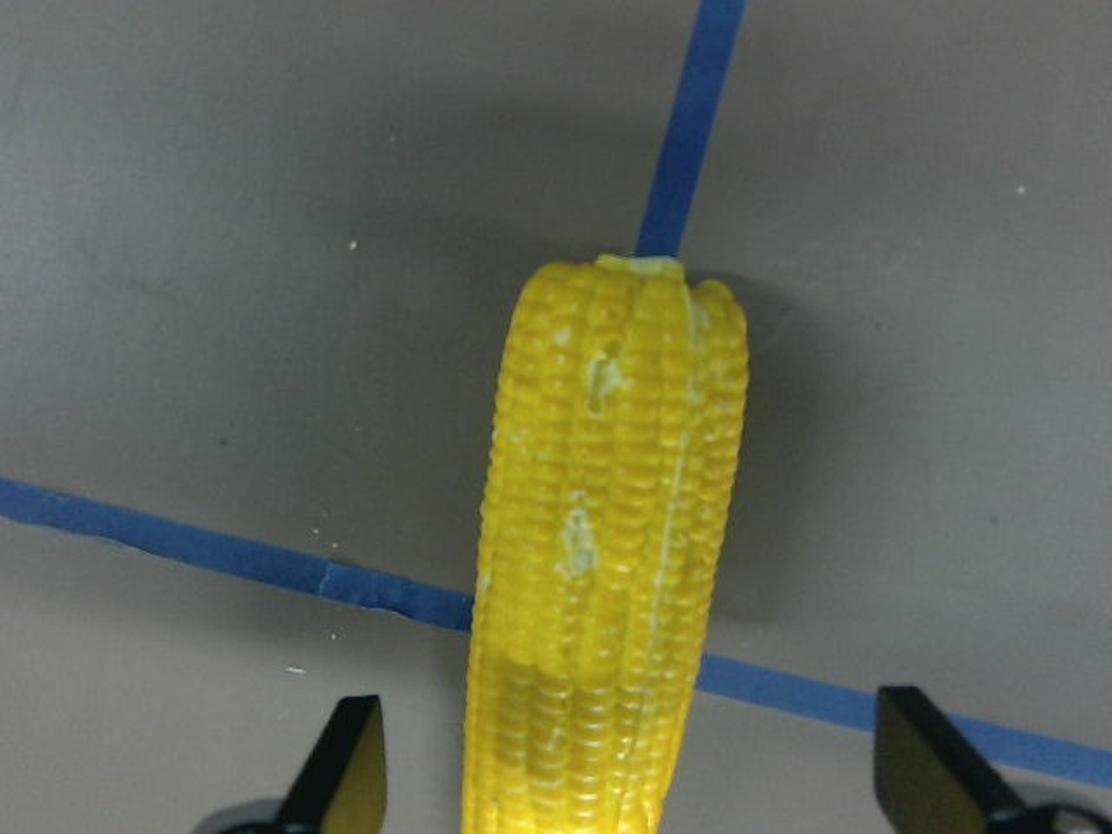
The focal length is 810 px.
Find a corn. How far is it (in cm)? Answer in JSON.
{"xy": [619, 409], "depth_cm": 14.7}
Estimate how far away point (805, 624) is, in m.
0.20
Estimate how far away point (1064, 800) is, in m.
0.20
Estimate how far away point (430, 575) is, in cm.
19.8
